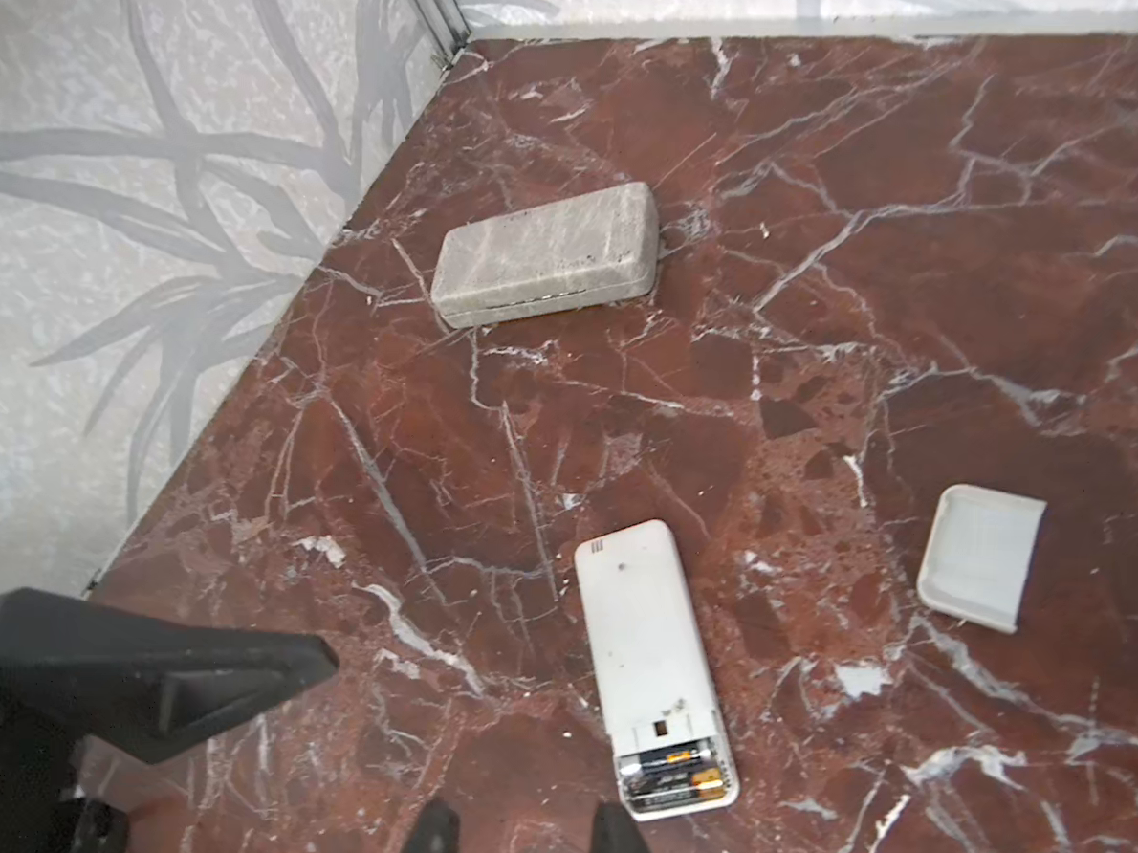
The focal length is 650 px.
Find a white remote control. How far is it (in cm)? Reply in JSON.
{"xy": [645, 639], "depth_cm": 32.2}
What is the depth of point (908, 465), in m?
0.316
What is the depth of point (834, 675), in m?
0.294
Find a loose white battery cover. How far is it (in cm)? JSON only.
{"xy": [977, 557], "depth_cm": 28.3}
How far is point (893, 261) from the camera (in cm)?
36.3
